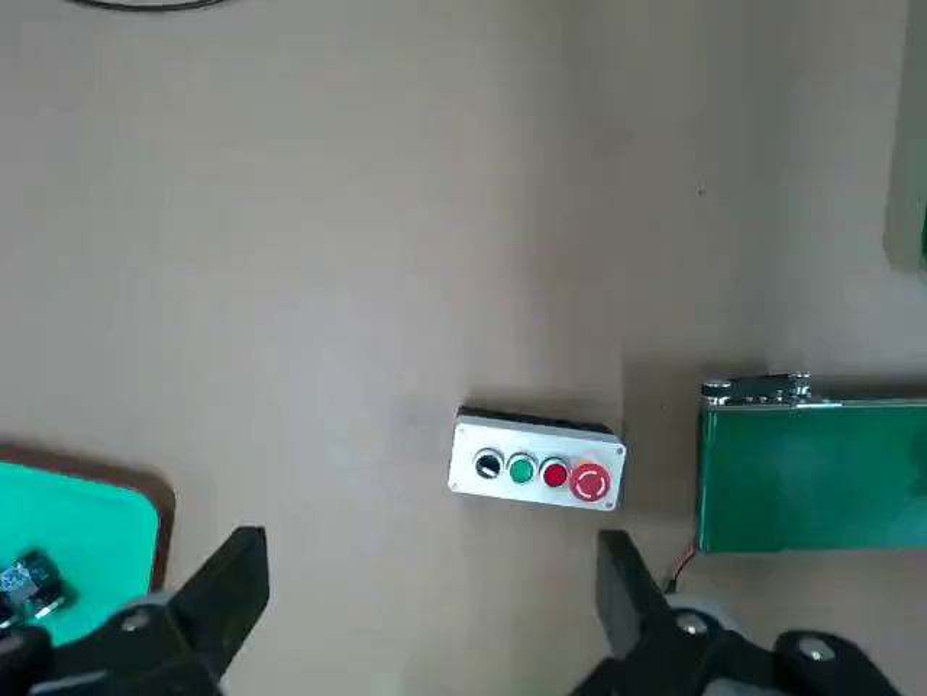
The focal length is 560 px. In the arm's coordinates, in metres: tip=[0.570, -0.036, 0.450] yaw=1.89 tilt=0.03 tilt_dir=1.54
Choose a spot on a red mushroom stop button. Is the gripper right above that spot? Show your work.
Red mushroom stop button: at (590, 482)
Where the gripper would land: (453, 345)
Error right in the image ≈ 0.131 m
Error up in the image ≈ -0.122 m
Image right, in the arm's axes = (cos(yaw), sin(yaw)) = (cos(1.89), sin(1.89)) = (-0.314, 0.949)
Image up, in the arm's axes = (-sin(yaw), cos(yaw)) = (-0.949, -0.314)
Move = error right * image right + error up * image up = 0.131 * (-0.314, 0.949) + (-0.122) * (-0.949, -0.314) = (0.075, 0.163) m
Goal = tip + move = (0.570, -0.036) + (0.075, 0.163) = (0.645, 0.127) m
Distance to move = sqrt(0.075^2 + 0.163^2) = 0.179 m
Lined up (within 0.02 m)? 0.179 >= 0.02, so no
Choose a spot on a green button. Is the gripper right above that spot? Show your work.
Green button: at (519, 470)
Where the gripper would land: (453, 345)
Error right in the image ≈ 0.064 m
Error up in the image ≈ -0.114 m
Image right, in the arm's axes = (cos(yaw), sin(yaw)) = (cos(1.89), sin(1.89)) = (-0.314, 0.949)
Image up, in the arm's axes = (-sin(yaw), cos(yaw)) = (-0.949, -0.314)
Move = error right * image right + error up * image up = 0.064 * (-0.314, 0.949) + (-0.114) * (-0.949, -0.314) = (0.088, 0.097) m
Goal = tip + move = (0.570, -0.036) + (0.088, 0.097) = (0.658, 0.061) m
Distance to move = sqrt(0.088^2 + 0.097^2) = 0.131 m
Lined up (within 0.02 m)? 0.131 >= 0.02, so no
